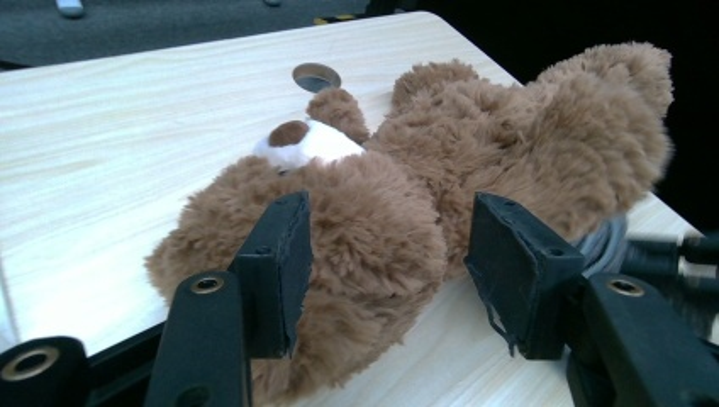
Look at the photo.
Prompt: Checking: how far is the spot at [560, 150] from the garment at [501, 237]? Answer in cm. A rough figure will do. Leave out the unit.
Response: Not found

Prompt: Estimate the distance from the camera to the bear at [475, 161]. Answer in cm. A rough figure will do. Leave out the unit.
Response: 19

Prompt: Of the two, the spot at [245, 185] and the spot at [50, 202], which one is farther back?
Response: spot at [50, 202]

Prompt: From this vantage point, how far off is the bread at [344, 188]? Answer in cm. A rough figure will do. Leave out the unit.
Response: Not in frame

Prompt: How far does the camera sit from the spot at [568, 289]? Answer in cm. A rough figure will do. Leave out the unit.
Response: 7

